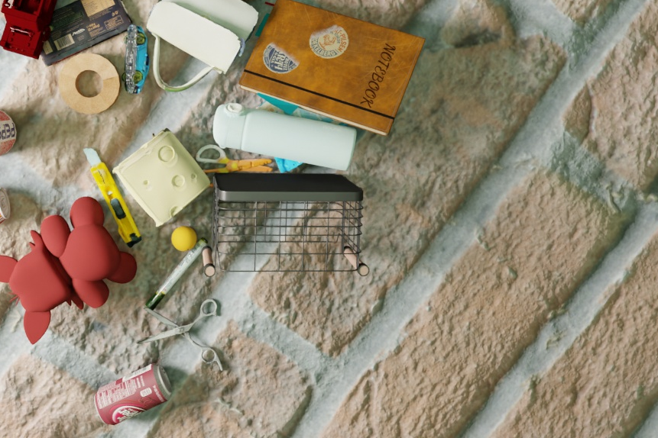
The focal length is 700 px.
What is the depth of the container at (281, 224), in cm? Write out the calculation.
Edges: (213, 220), (362, 225)
Physical size parallel to the image plane ≈ 22.4 cm
Size in pixels = √((362 − 213)² + (225 − 220)²) = 149 px
Distance from the camera = focal length × physical size / size in pixels = 700 × 22.4 / 149 = 105.2 cm
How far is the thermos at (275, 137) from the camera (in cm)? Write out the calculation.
Edges: (213, 121), (354, 149)
Physical size parallel to the image plane ≈ 21.2 cm
Size in pixels = √((354 − 213)² + (149 − 121)²) = 144 px
Distance from the camera = focal length × physical size / size in pixels = 700 × 21.2 / 144 = 103.1 cm
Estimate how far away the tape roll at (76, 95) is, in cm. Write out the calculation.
Edges: (58, 83), (120, 83)
Physical size parallel to the image plane ≈ 9.7 cm
Size in pixels = 120 − 58 = 62 px
Distance from the camera = focal length × physical size / size in pixels = 700 × 9.7 / 62 = 109.5 cm
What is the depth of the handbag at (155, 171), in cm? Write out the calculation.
Edges: (137, 149), (185, 207)
Physical size parallel to the image plane ≈ 11.6 cm
Size in pixels = √((185 − 137)² + (207 − 149)²) = 75 px
Distance from the camera = focal length × physical size / size in pixels = 700 × 11.6 / 75 = 108.3 cm
